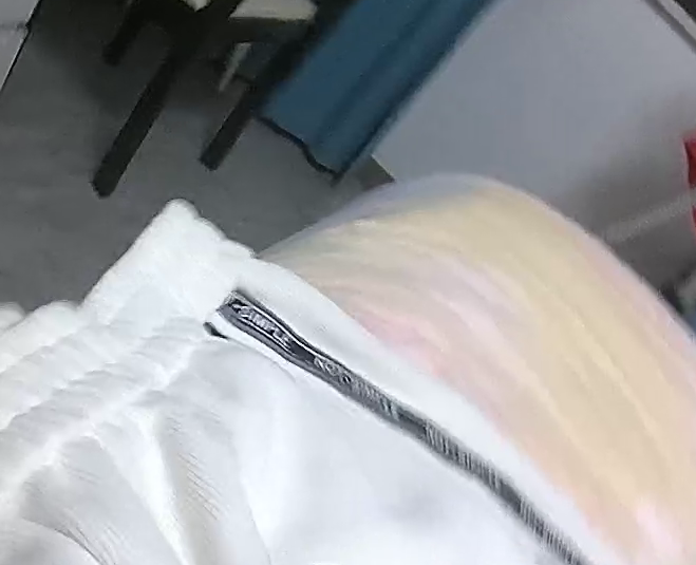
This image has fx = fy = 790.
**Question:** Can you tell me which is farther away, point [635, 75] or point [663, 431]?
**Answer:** point [635, 75]

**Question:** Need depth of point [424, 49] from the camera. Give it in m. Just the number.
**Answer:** 1.84

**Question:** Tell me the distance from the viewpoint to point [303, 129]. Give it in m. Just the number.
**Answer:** 1.98

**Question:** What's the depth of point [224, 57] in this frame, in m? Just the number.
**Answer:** 1.99

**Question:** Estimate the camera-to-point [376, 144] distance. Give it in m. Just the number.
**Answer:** 1.95

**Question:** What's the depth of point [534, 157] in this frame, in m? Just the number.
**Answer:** 1.90

